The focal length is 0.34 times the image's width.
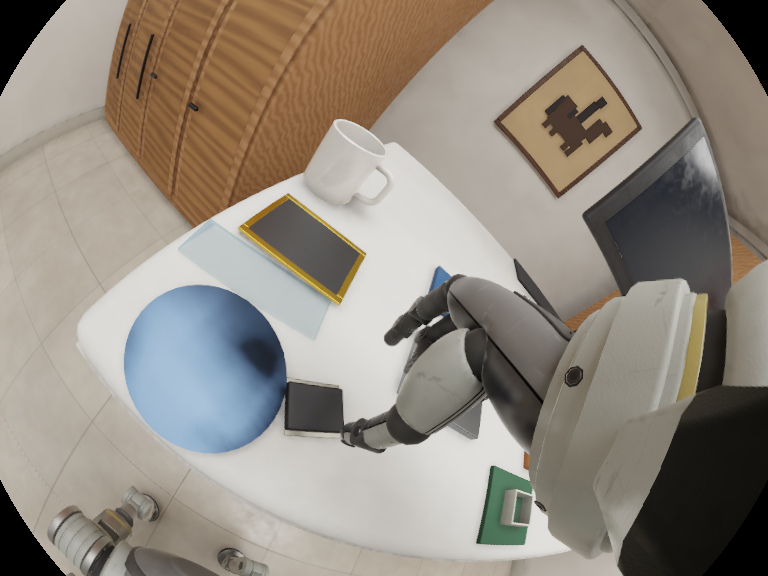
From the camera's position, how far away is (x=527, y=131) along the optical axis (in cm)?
126.5

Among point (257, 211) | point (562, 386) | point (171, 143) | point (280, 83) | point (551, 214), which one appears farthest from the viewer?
point (551, 214)

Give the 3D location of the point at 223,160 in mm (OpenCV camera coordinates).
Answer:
(-523, -416, 659)

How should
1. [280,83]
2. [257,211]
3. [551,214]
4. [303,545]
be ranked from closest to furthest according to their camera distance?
[257,211], [280,83], [303,545], [551,214]

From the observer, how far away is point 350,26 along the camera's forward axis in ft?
1.452

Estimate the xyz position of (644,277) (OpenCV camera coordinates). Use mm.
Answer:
(632, -25, 399)

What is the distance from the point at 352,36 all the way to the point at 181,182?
0.844 meters

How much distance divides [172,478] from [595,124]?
2.659 m

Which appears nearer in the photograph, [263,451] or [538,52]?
[263,451]

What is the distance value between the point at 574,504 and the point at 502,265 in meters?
0.758

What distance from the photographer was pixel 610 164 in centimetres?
115.0

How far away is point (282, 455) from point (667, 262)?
0.806 m

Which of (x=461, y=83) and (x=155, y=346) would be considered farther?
(x=461, y=83)

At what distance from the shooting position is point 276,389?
17.4 cm

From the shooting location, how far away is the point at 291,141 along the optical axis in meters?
0.796

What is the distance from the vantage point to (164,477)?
428 millimetres

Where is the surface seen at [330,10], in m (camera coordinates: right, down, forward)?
(-0.125, -0.651, 0.343)

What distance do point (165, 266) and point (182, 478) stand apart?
0.810 meters

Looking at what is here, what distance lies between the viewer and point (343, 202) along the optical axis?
35.0 centimetres

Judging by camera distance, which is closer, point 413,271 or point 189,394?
point 189,394

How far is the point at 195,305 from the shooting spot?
16.4 cm

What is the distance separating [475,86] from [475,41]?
1.094 feet

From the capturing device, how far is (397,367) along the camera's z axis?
265 mm
